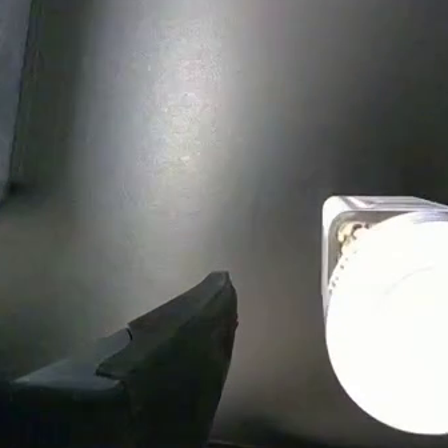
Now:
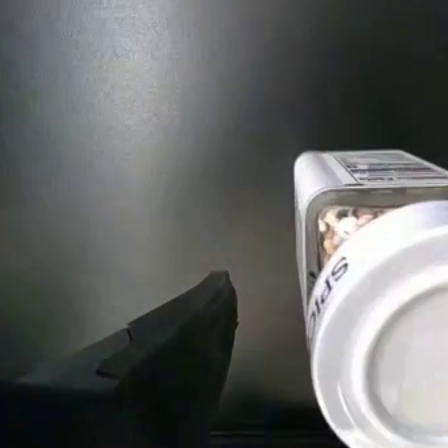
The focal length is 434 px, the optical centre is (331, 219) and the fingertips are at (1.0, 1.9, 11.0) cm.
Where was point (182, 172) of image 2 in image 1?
[227, 207]
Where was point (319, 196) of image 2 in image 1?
[338, 216]
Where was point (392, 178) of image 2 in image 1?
[402, 206]
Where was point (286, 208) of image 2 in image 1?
[314, 247]
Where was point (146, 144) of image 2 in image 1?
[200, 181]
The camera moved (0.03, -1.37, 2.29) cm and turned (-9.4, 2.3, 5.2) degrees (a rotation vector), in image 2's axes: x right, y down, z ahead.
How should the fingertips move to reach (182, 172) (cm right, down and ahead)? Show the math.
In image 1: (227, 207)
Lens distortion: small
Without the rotation = (227, 207) rotated by (9.4, -2.3, -5.2) degrees = (203, 145)
Shift in y = 145 - 172 = -27 px
Pixels from centre = 145 - 219 = -74 px
Depth = (focal length × move down - pixels from centre × move ahead) / shift = (434 × (-1.37) - (-74) × 2.29) / (-27) = (-594.58 - (-169.46)) / (-27) = -425.12 / (-27) = 15.7 cm
Right of the camera = (x - centre x) × depth / focal length = (182 - 331) × 15.7 / 434 = -5.4 cm
Down from the camera = (y - centre y) × depth / focal length = (172 - 219) × 15.7 / 434 = -1.7 cm
From the fingertips = (right, down, depth) - fingertips = (-5.4, -1.7, 15.7) - (1.0, 1.9, 11.0) = (-6.4, -3.6, 4.7) cm
Between the fingers? no
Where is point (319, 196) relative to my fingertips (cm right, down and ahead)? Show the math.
In image 1: (338, 216)
Lens distortion: small
Without the rotation = (338, 216) rotated by (9.4, -2.3, -5.2) degrees = (317, 144)
Shift in y = 144 - 196 = -52 px
Pixels from centre = 144 - 219 = -75 px
Depth = (focal length × move down - pixels from centre × move ahead) / shift = (434 × (-1.37) - (-75) × 2.29) / (-52) = (-594.58 - (-171.75)) / (-52) = -422.83 / (-52) = 8.1 cm
Right of the camera = (x - centre x) × depth / focal length = (319 - 331) × 8.1 / 434 = -0.2 cm
Down from the camera = (y - centre y) × depth / focal length = (196 - 219) × 8.1 / 434 = -0.4 cm
From the fingertips = (right, down, depth) - fingertips = (-0.2, -0.4, 8.1) - (1.0, 1.9, 11.0) = (-1.2, -2.3, -2.9) cm
Between the fingers? no
